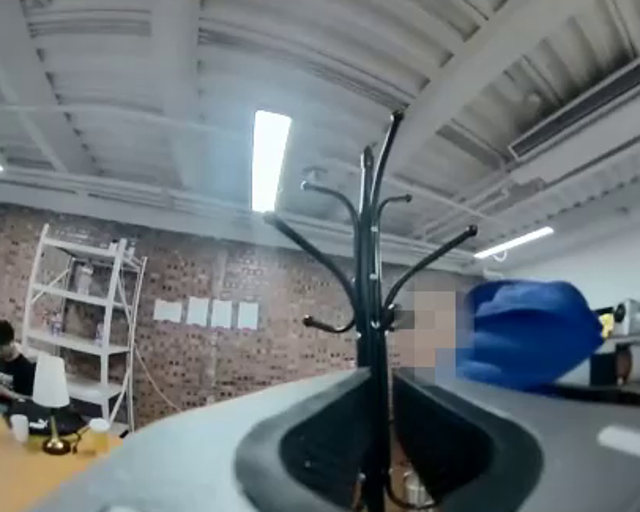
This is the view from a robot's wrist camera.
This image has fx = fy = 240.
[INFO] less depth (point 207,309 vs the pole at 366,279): The pole at 366,279.
